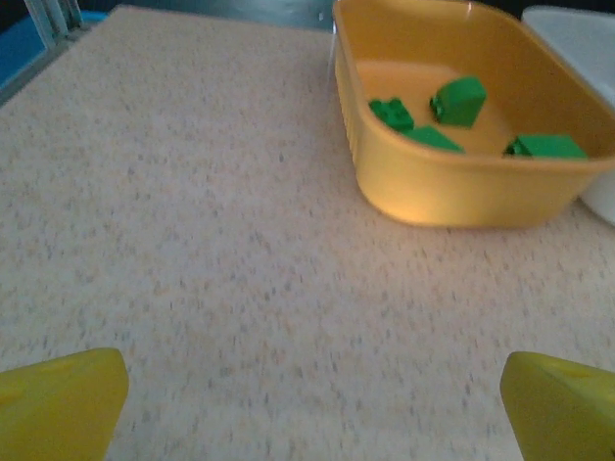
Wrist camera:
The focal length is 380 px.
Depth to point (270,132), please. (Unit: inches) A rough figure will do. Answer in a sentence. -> In this image, the depth of point (270,132) is roughly 12 in.
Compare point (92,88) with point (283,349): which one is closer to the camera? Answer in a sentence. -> Comparing how far point (92,88) and point (283,349) are from the camera, the nearer is point (283,349).
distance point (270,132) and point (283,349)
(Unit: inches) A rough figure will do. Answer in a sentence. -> distance from point (270,132) to point (283,349) is roughly 7 in
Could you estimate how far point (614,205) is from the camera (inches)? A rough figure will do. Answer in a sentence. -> Seen from the camera, point (614,205) lies at a depth of 10 in.
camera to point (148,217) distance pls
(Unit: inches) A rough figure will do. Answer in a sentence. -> The distance from the camera to point (148,217) comes out to 9 in.
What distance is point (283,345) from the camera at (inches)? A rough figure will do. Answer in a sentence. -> The range from the camera to point (283,345) is 7 in.
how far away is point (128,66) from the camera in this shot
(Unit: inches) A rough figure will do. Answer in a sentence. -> In camera coordinates, point (128,66) has a depth of 14 in.
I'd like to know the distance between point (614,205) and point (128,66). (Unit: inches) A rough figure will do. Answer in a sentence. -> The direct distance between point (614,205) and point (128,66) works out to 16 in.
